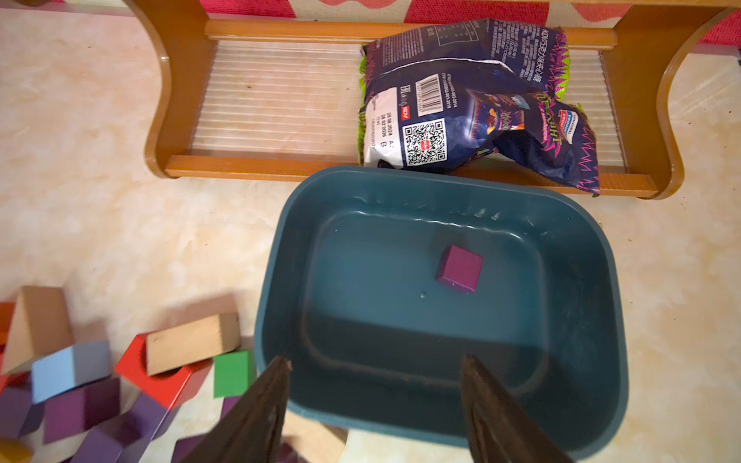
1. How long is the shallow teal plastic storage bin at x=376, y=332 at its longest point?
The physical length of the shallow teal plastic storage bin at x=376, y=332 comes to roughly 0.244 m.
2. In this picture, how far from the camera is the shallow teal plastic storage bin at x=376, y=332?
The camera depth at the shallow teal plastic storage bin at x=376, y=332 is 0.232 m.
